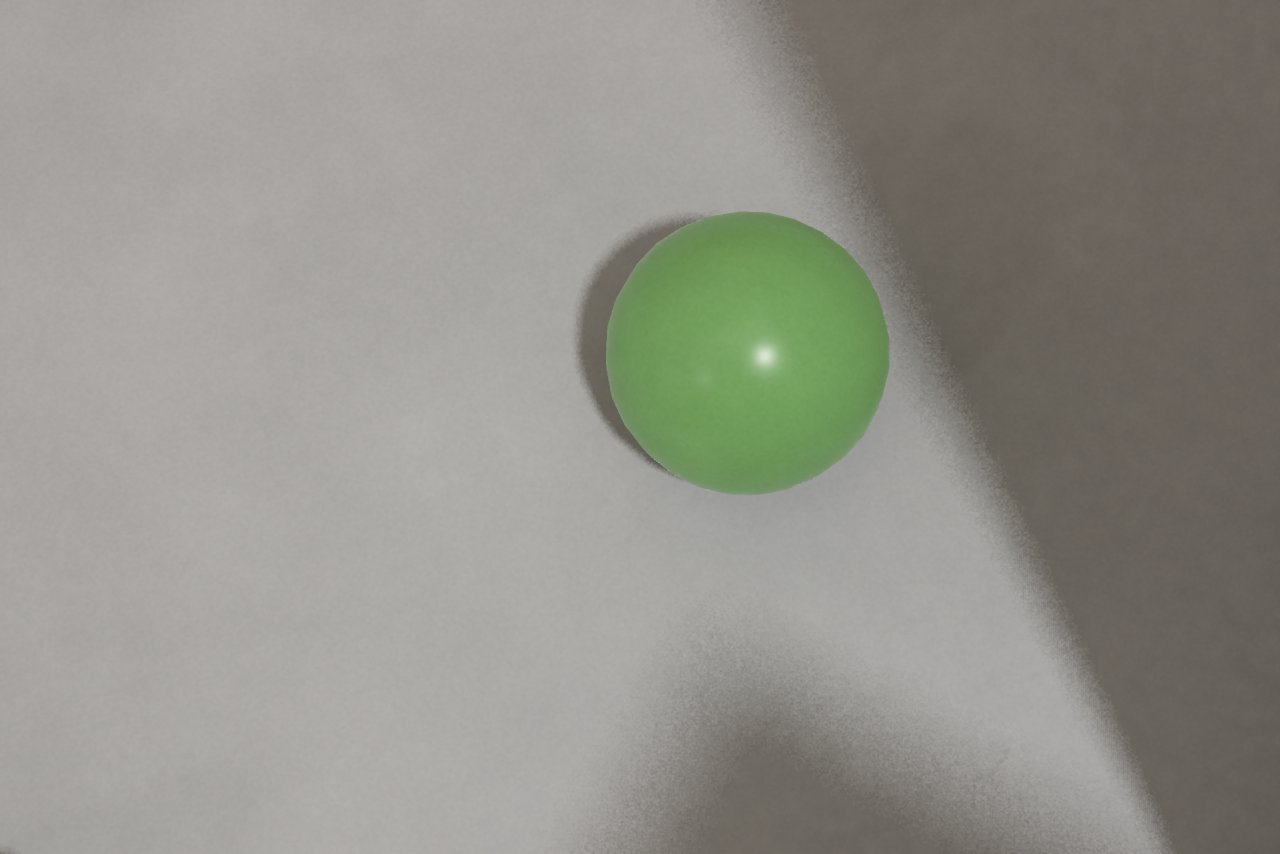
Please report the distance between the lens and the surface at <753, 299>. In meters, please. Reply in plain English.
Along the camera's viewing axis, the surface at <753, 299> is 0.238 metres out.

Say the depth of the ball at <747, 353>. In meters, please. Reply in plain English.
From the viewpoint of this photo, the ball at <747, 353> is 0.238 metres away.

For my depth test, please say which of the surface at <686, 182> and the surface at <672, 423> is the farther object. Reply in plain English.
Depth comparison of the surface at <686, 182> and the surface at <672, 423>: the farther is the surface at <686, 182>.

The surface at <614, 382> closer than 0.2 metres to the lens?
no

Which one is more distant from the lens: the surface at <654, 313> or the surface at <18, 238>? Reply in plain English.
In this photo, of the surface at <654, 313> and the surface at <18, 238>, the more distant one is the surface at <18, 238>.

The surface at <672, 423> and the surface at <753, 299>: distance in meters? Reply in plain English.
Going straight from the surface at <672, 423> to the surface at <753, 299> covers 0.020 metres.

